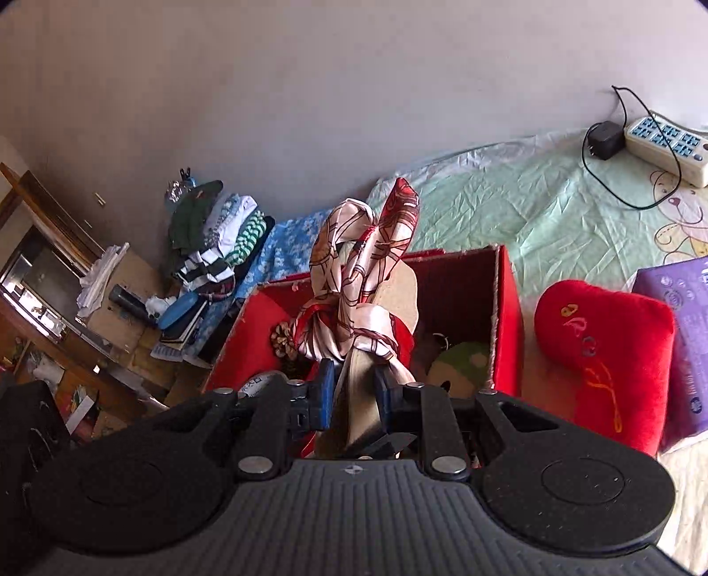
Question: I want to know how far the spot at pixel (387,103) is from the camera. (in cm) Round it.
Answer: 56

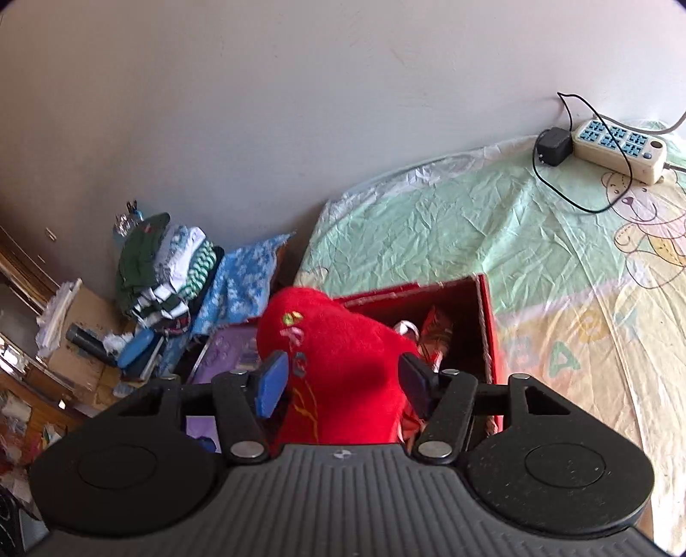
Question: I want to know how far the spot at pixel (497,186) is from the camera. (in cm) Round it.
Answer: 45

